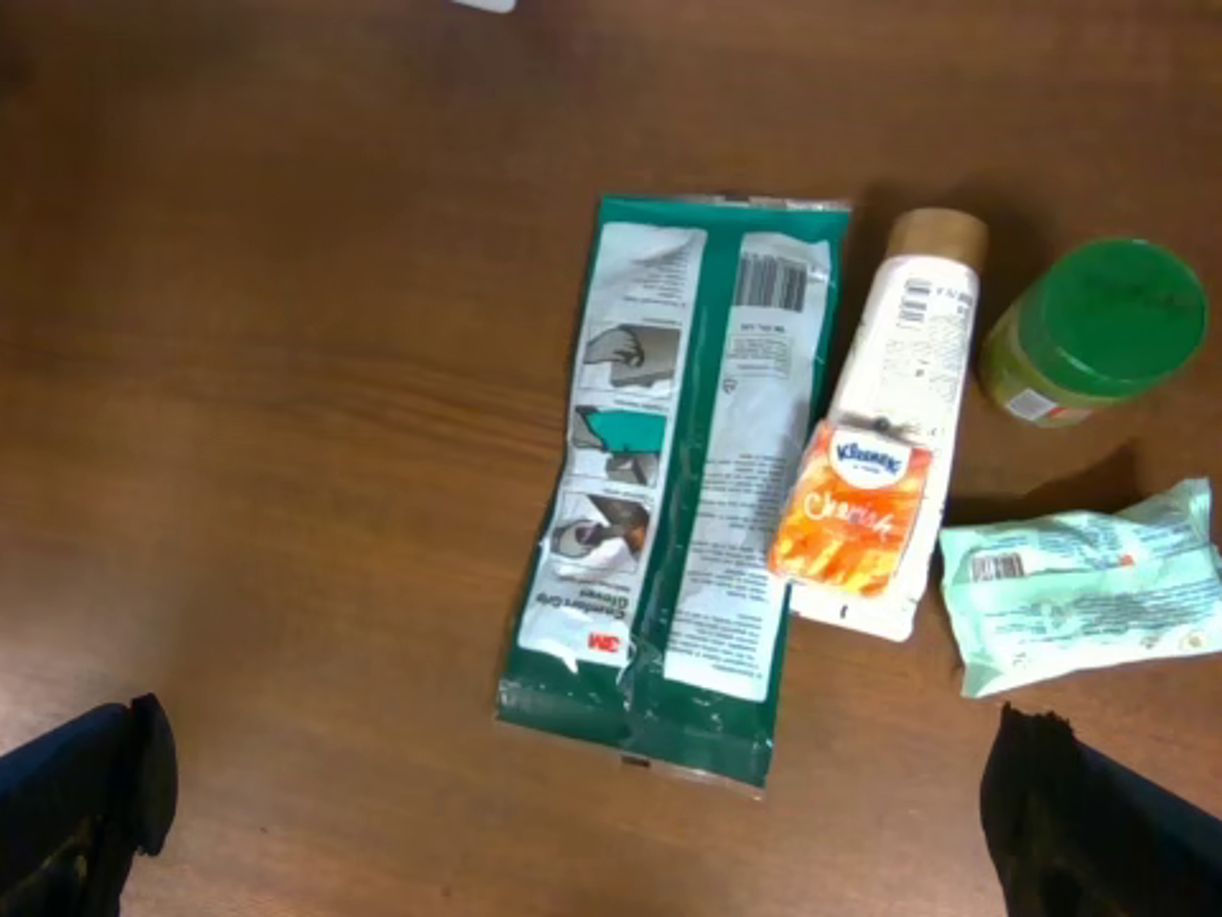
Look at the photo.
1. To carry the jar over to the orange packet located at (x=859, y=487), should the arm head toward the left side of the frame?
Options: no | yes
yes
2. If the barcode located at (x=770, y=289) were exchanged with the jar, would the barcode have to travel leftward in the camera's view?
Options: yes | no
no
